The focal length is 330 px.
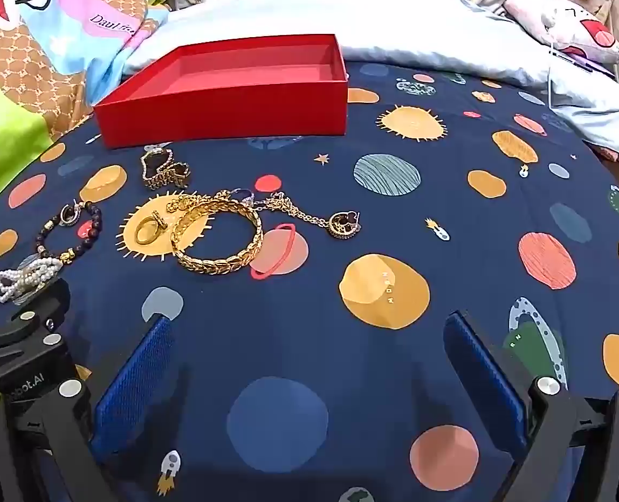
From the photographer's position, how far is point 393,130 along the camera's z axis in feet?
0.930

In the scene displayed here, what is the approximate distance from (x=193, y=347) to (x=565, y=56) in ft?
3.543

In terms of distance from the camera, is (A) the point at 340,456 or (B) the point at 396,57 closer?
(A) the point at 340,456

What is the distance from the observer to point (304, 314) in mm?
162

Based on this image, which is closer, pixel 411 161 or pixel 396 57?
pixel 411 161

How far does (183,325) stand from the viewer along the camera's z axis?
0.157 meters

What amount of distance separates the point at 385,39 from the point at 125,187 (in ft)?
1.434

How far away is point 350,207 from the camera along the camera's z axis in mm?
215

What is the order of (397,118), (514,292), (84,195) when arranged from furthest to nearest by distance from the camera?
(397,118) > (84,195) > (514,292)

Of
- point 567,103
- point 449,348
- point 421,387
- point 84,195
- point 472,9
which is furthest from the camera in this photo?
point 472,9

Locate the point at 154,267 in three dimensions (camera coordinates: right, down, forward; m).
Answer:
(-0.091, 0.011, 0.183)

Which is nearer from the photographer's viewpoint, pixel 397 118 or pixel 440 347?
pixel 440 347

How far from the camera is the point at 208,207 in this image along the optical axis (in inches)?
8.55

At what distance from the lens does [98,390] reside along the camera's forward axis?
66 millimetres

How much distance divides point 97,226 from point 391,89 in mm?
348

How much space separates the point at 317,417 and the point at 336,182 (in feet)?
0.523

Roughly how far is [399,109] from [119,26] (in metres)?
0.581

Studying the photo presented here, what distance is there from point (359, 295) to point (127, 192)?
19.3 centimetres

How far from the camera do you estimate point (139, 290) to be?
0.561 ft

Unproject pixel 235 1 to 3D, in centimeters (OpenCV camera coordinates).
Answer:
(-23.9, -78.6, 82.3)

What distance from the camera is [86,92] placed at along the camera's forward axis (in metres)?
0.380

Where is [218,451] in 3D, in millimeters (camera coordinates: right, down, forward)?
(-37, 83, 116)

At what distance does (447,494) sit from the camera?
9.9 centimetres
